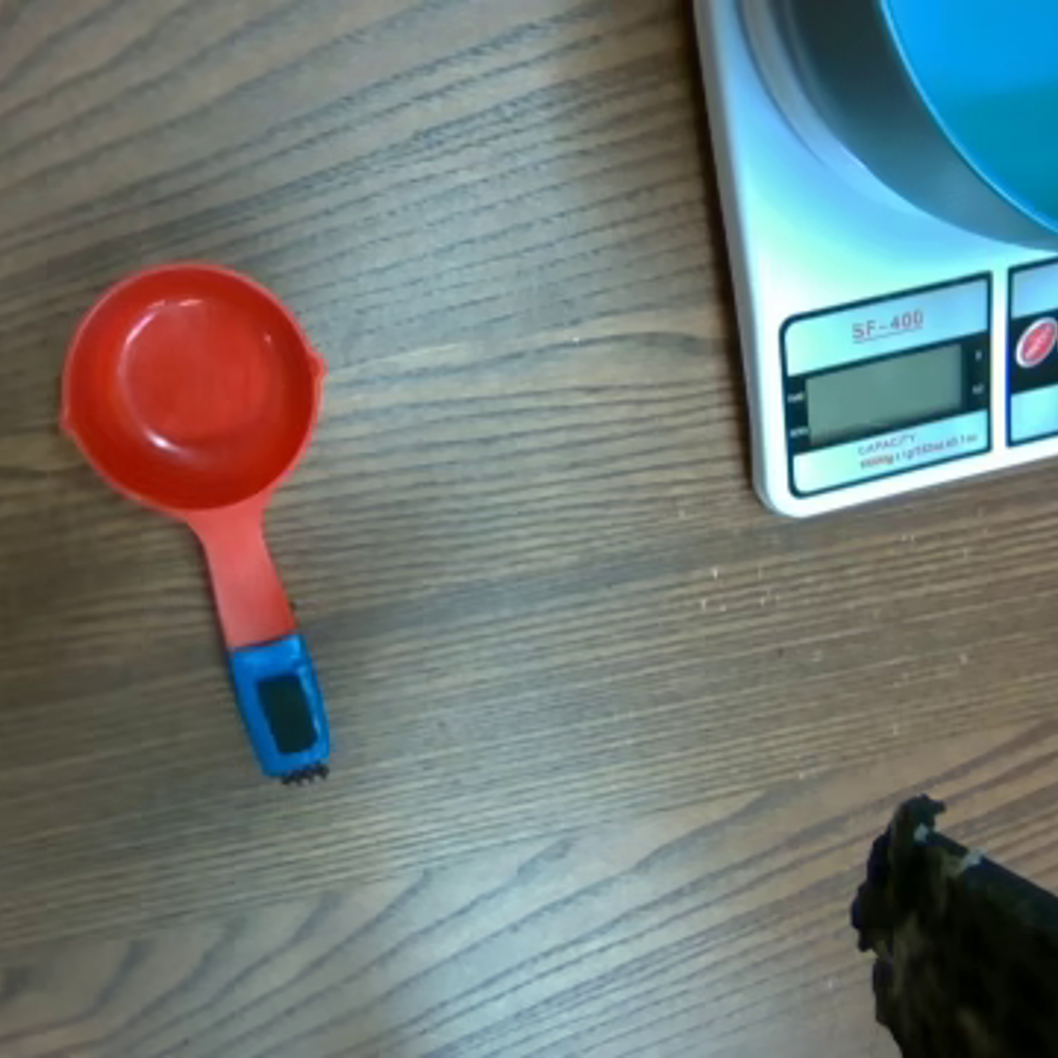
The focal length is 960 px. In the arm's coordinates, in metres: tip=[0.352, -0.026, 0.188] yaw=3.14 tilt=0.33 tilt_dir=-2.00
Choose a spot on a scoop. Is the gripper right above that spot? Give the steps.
Scoop: pixel (192, 377)
Going straight down, the gripper lands at: (329, 544)
Offset right in the picture ~ -0.038 m
Offset up in the picture ~ 0.050 m
Picture right, in the arm's axes = (cos(yaw), sin(yaw)) = (cos(3.14), sin(3.14)) = (-1.000, 0.002)
Picture up, in the arm's axes = (-sin(yaw), cos(yaw)) = (-0.002, -1.000)
Move = offset right * picture right + offset up * picture up = -0.038 * (-1.000, 0.002) + 0.050 * (-0.002, -1.000) = (0.038, -0.050) m
Goal = tip + move = (0.352, -0.026) + (0.038, -0.050) = (0.390, -0.076) m
Distance to move = sqrt(0.038**2 + (-0.050)**2) = 0.063 m
Lined up (within 0.02 m)? 0.063 >= 0.02, so no
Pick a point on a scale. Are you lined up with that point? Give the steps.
Scale: pixel (968, 377)
Going straight down, the gripper lands at: (329, 544)
Offset right in the picture ~ 0.193 m
Offset up in the picture ~ 0.052 m
Picture right, in the arm's axes = (cos(yaw), sin(yaw)) = (cos(3.14), sin(3.14)) = (-1.000, 0.002)
Picture up, in the arm's axes = (-sin(yaw), cos(yaw)) = (-0.002, -1.000)
Move = offset right * picture right + offset up * picture up = 0.193 * (-1.000, 0.002) + 0.052 * (-0.002, -1.000) = (-0.193, -0.052) m
Goal = tip + move = (0.352, -0.026) + (-0.193, -0.052) = (0.159, -0.078) m
Distance to move = sqrt((-0.193)**2 + (-0.052)**2) = 0.200 m
Lined up (within 0.02 m)? 0.200 >= 0.02, so no
